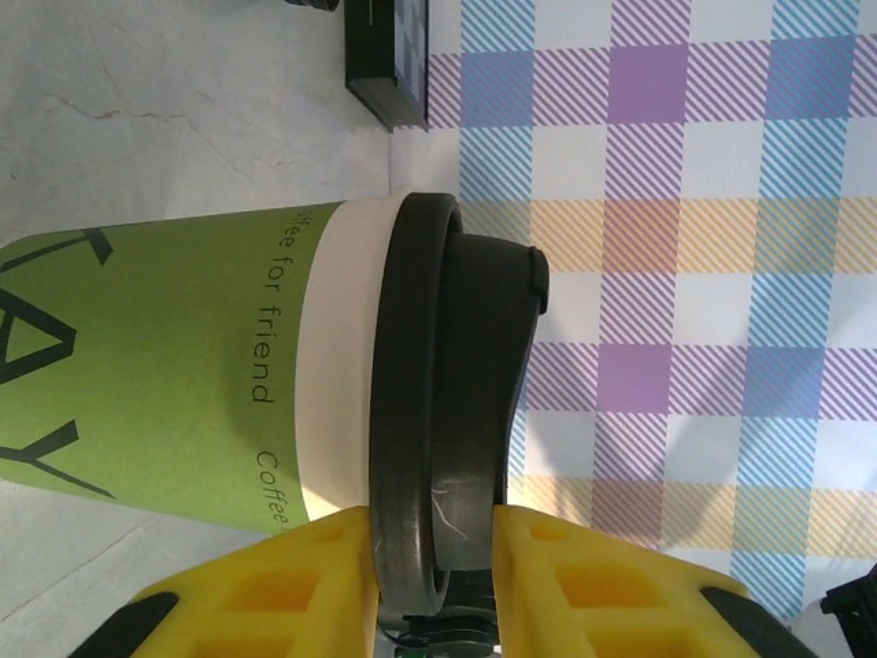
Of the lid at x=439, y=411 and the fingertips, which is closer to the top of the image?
The lid at x=439, y=411
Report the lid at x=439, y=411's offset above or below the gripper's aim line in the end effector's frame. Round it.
Up: 2 centimeters
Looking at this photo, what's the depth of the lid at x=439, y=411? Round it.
9 centimeters
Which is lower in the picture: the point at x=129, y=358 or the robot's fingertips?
The robot's fingertips
